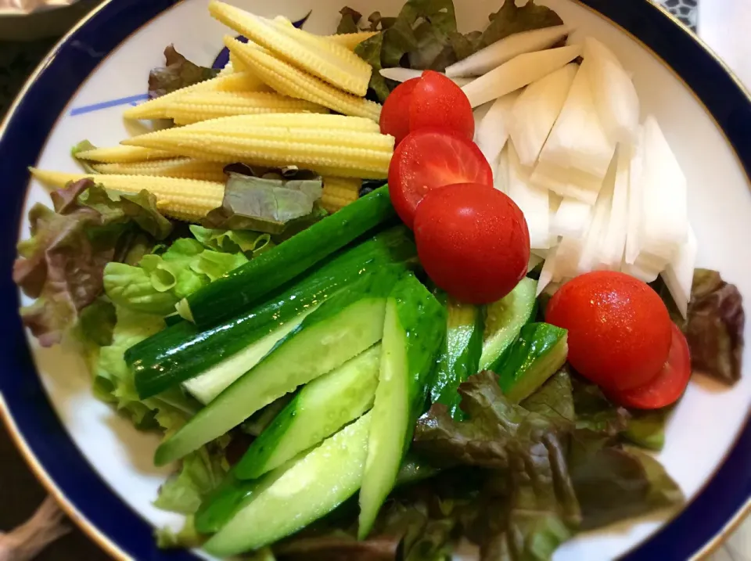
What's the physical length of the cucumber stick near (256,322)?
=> About 0.083 metres.
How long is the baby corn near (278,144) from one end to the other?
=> About 0.082 metres.
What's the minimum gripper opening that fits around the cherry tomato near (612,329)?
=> About 0.035 metres.
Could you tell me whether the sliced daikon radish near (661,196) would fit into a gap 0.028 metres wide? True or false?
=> True.
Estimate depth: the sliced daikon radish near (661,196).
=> About 0.271 metres.
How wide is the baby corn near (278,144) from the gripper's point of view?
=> About 0.015 metres.
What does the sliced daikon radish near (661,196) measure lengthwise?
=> About 0.044 metres.
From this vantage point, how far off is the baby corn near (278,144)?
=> About 0.270 metres.
